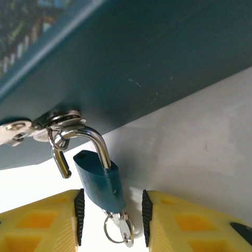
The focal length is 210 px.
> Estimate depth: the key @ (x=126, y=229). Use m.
about 0.101 metres
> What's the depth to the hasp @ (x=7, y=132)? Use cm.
about 5.7 centimetres
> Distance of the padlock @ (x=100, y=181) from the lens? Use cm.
about 8.8 centimetres
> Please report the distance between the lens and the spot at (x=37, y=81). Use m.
about 0.043 metres
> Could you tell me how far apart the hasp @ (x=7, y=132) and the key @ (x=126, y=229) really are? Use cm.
about 7.4 centimetres
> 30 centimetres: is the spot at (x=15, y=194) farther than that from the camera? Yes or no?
no
